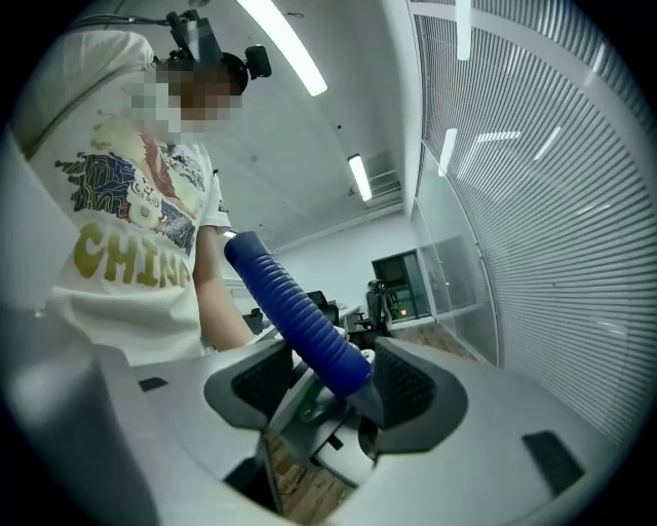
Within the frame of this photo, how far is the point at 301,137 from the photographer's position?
2.39 meters

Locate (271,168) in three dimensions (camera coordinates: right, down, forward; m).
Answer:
(-1.281, -2.018, 2.901)

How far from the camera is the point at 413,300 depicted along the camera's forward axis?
163.44 inches

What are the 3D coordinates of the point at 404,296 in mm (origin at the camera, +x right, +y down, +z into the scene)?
(2168, 984, 4245)

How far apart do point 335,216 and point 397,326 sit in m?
3.83

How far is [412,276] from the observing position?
4.21 m

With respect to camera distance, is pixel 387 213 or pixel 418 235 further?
pixel 387 213

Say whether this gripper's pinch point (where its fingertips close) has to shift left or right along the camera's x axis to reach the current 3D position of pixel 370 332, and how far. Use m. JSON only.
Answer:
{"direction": "right", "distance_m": 0.551}

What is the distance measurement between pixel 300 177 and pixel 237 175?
1394 millimetres

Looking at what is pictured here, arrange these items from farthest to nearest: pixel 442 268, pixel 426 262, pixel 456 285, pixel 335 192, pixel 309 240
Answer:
pixel 309 240 → pixel 335 192 → pixel 426 262 → pixel 442 268 → pixel 456 285

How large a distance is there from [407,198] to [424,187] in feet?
4.45

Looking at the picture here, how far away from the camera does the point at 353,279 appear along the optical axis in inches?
180.63

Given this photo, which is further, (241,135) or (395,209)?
(395,209)

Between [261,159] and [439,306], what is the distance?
4937 millimetres

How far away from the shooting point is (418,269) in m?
4.15

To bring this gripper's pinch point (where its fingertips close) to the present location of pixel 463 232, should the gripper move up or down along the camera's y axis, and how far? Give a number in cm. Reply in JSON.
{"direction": "up", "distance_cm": 37.2}

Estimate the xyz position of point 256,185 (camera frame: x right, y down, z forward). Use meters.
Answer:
(-1.726, -1.783, 3.135)

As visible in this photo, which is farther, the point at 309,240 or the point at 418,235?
the point at 309,240

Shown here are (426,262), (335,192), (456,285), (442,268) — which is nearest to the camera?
(456,285)

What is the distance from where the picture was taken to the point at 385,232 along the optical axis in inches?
172.23

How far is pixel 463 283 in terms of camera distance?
5.282 feet

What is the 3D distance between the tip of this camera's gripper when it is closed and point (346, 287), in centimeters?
460.5

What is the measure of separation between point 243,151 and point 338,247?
352.8 centimetres

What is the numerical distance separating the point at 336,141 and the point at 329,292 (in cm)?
399.9

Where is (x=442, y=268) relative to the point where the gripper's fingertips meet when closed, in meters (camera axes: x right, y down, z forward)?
(1.915, 0.044, 2.201)

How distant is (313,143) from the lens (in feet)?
8.43

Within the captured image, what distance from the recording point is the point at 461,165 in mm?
952
